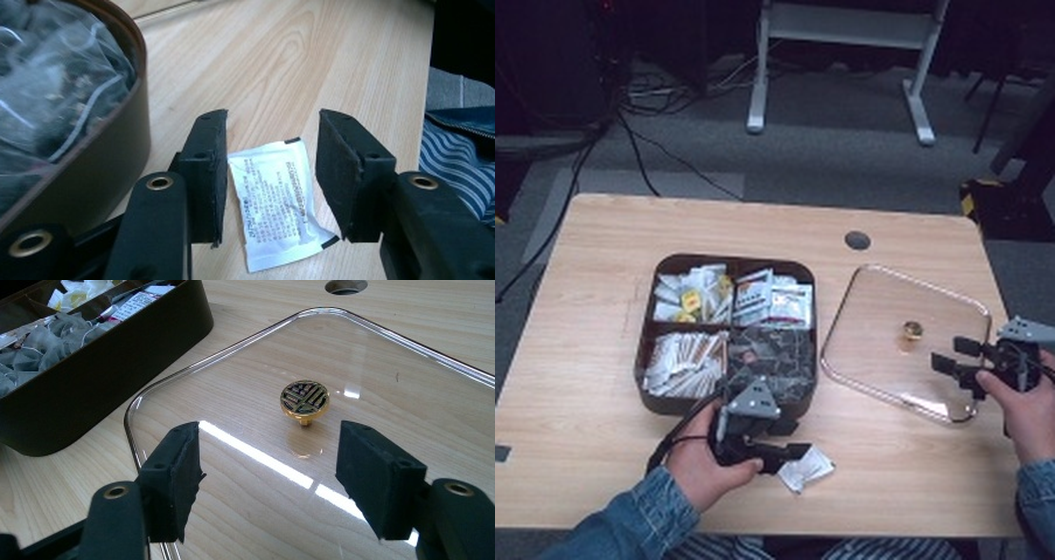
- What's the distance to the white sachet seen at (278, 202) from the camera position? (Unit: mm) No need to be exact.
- Approx. 164 mm.
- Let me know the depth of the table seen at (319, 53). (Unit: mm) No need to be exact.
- Approx. 246 mm.
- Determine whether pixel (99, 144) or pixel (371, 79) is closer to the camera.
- Pixel (99, 144).
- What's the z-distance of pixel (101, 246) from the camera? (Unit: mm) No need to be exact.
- Approx. 68 mm.
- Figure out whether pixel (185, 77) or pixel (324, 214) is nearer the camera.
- Pixel (324, 214).
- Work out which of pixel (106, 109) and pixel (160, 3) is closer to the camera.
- Pixel (106, 109).
